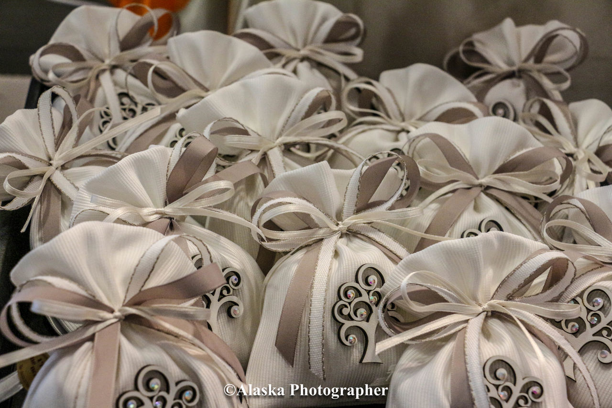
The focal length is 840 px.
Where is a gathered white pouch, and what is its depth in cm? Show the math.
Position in the image: (169, 213)
Edges: (130, 154), (259, 320)
Size in the image = sqrt((259 - 130)^2 + (320 - 154)^2) = 210 px
Real size ≈ 10.2 cm
Distance = focal length * real size / size in the image = 840 * 10.2 / 210 = 40.8 cm
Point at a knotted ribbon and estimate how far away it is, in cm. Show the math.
Position in the image: (322, 240)
Edges: (275, 343), (390, 154)
Size in the image = sqrt((390 - 275)^2 + (343 - 154)^2) = 221 px
Real size ≈ 11.1 cm
Distance = focal length * real size / size in the image = 840 * 11.1 / 221 = 42.2 cm
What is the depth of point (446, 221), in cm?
44.7
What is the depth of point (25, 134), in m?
0.438
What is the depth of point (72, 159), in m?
0.442
